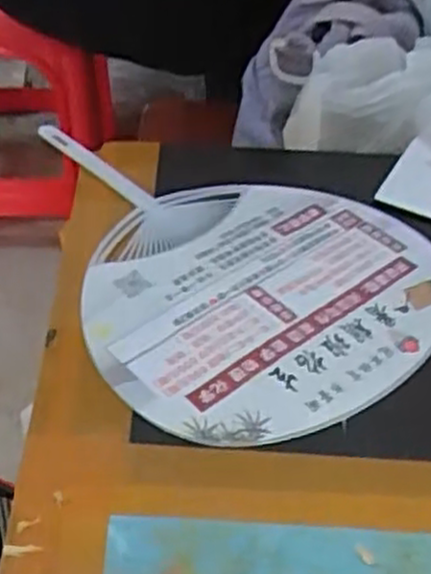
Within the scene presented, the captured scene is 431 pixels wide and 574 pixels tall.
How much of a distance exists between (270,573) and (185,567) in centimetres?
3.7

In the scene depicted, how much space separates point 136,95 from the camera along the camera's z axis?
175.1cm

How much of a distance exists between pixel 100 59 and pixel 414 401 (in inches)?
43.33

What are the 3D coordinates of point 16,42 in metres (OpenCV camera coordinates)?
(-0.347, -0.420, 1.380)

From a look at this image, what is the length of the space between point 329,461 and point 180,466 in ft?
0.242

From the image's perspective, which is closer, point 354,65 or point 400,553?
point 400,553

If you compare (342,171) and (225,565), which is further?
(342,171)

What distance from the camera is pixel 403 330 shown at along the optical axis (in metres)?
0.454

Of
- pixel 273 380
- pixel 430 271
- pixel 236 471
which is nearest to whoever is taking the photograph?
pixel 236 471

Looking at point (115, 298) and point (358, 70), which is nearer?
point (115, 298)

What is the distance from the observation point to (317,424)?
39.5cm

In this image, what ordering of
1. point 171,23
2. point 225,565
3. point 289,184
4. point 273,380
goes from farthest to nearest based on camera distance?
point 171,23 > point 289,184 > point 273,380 > point 225,565

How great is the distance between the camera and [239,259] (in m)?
0.487

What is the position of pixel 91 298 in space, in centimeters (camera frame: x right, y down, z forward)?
(-7.3, 0.8, 45.0)

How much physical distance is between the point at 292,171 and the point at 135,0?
1.766ft

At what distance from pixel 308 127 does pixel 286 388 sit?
0.262 metres

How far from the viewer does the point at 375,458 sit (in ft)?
1.261

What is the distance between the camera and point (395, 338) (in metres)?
0.446

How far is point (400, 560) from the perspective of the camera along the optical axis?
1.111 ft

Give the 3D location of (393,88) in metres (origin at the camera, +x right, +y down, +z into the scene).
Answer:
(0.127, -0.140, 0.588)

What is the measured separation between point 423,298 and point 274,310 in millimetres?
94

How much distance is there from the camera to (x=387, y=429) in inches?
15.58

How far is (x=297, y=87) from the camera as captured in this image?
2.072 ft
